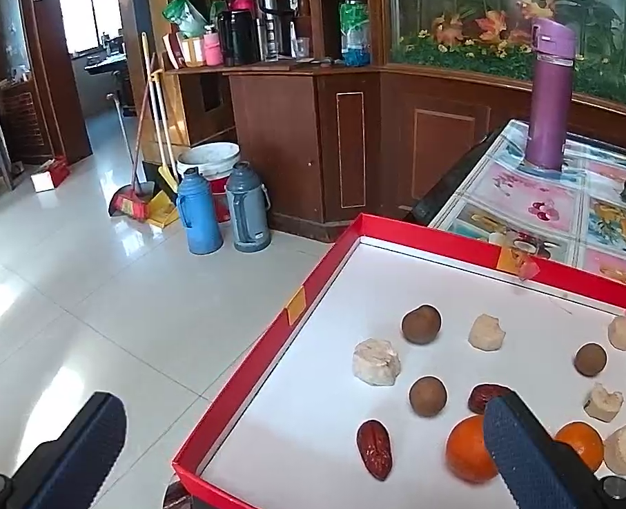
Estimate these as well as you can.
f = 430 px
[INFO] more distant: the oranges at (469, 447) or the red-rimmed tray at (252, 360): red-rimmed tray
[INFO] farther from viewpoint the point at (128, 402) vs the point at (210, 504): point at (128, 402)
[INFO] the point at (481, 235) camera depth (m): 0.400
[INFO] dist the red-rimmed tray at (252, 360) to the oranges at (469, 447) (m): 0.128
